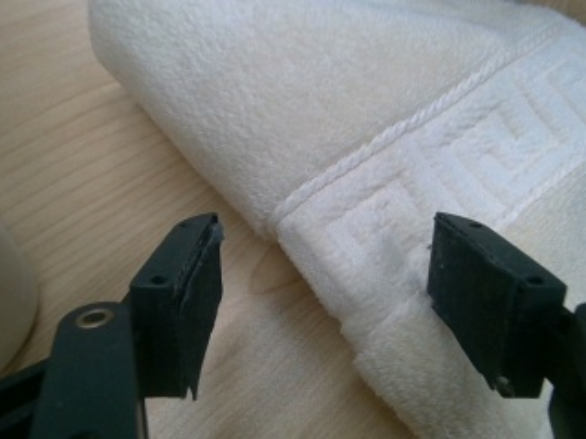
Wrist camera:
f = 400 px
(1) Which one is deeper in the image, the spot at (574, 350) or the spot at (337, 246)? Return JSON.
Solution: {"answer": "spot at (337, 246)"}
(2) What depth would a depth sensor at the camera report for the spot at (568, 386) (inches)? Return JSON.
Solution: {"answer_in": 2.5}
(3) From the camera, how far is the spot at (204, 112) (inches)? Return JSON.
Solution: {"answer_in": 5.1}
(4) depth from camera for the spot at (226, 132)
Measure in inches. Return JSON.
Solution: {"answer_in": 5.0}
